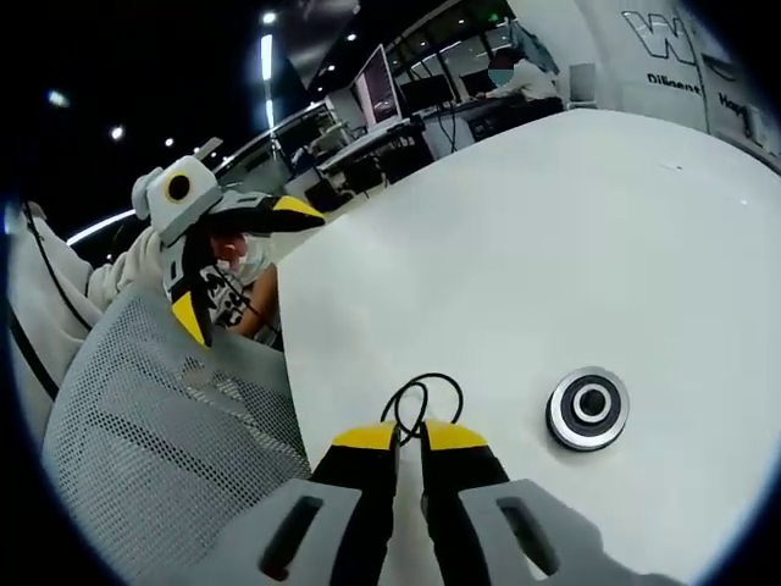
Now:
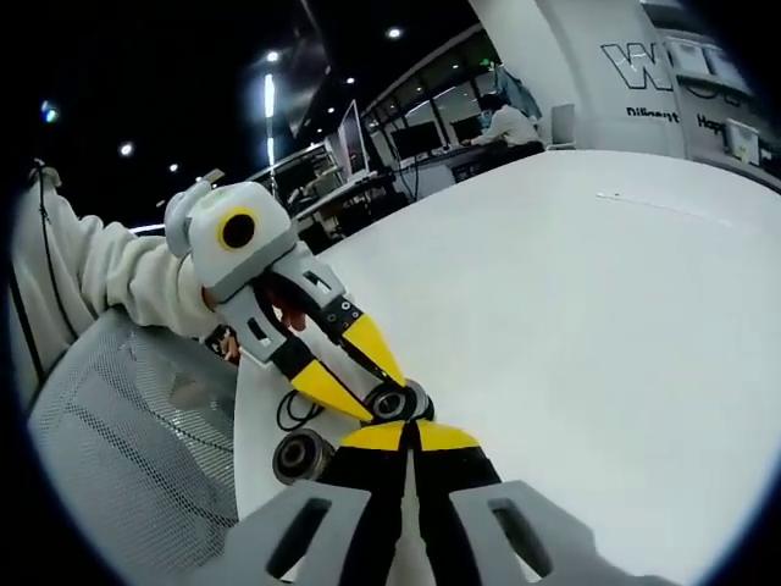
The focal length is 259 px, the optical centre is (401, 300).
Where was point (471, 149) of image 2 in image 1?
[487, 102]
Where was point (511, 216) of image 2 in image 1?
[587, 174]
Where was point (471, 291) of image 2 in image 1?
[593, 256]
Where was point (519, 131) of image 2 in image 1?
[537, 86]
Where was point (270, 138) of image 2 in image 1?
[268, 101]
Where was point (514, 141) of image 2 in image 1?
[532, 95]
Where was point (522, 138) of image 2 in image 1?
[541, 93]
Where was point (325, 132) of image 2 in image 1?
[327, 90]
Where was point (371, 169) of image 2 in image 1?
[404, 115]
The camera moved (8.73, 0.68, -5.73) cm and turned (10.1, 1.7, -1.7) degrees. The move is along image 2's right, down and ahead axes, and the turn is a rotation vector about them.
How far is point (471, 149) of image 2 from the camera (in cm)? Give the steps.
In image 1: (487, 102)
Lens distortion: too large to triangulate
Depth by eye ~ 181.0 cm
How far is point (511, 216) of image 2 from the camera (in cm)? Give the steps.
In image 1: (587, 174)
Lens distortion: too large to triangulate
Depth by eye ~ 34.7 cm
